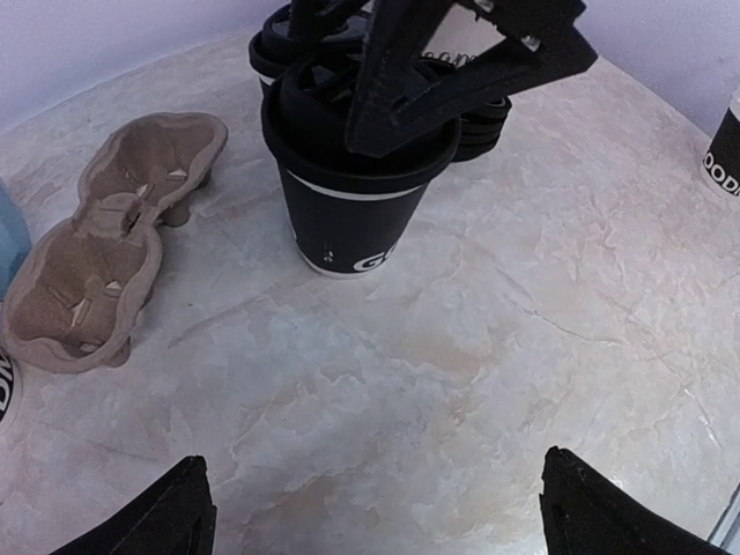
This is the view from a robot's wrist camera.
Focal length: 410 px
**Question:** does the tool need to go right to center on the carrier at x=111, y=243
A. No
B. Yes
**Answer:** A

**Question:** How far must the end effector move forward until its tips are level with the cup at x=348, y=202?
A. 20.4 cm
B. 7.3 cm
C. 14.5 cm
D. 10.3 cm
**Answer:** D

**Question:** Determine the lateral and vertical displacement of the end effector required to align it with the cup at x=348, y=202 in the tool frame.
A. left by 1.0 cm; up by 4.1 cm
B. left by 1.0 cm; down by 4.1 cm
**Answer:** A

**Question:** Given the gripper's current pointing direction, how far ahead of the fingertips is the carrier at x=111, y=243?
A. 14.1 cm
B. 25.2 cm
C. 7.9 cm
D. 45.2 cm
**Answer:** A

